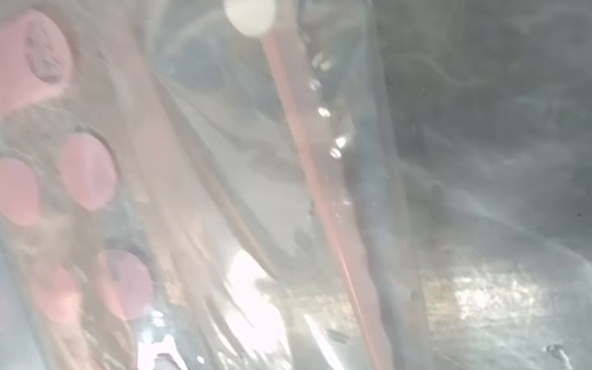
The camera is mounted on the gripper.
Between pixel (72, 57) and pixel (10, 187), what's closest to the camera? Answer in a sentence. That's pixel (72, 57).
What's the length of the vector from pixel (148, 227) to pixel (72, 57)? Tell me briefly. Looks like 2.4in.
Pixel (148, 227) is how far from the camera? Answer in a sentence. I'd say 6.8in.
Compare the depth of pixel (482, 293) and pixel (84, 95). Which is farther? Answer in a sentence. Pixel (84, 95) is more distant.
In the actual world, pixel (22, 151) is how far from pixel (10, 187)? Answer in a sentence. That's roughly 0.7in.
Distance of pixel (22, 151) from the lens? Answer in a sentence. I'd say 7.4in.
